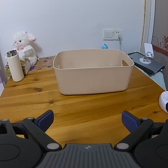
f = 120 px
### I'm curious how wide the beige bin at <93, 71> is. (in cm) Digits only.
27.0

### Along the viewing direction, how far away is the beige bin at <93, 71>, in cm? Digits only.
38.0

